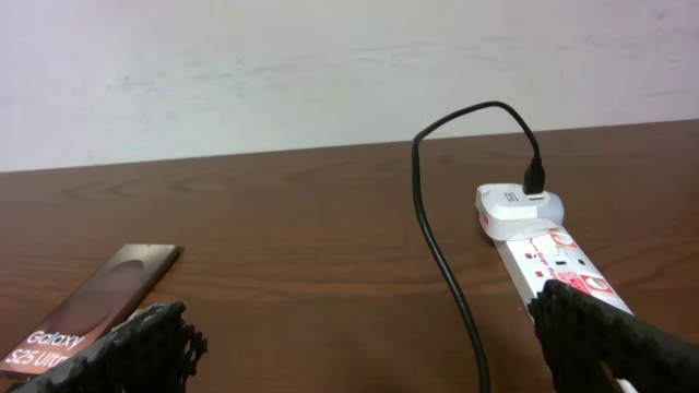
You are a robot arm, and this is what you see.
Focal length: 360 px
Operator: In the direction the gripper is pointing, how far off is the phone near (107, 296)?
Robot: Approx. 0.20 m
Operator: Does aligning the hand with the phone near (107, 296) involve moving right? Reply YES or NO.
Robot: NO
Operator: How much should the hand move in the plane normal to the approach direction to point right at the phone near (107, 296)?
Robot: Left by 0.24 m, then down by 0.17 m
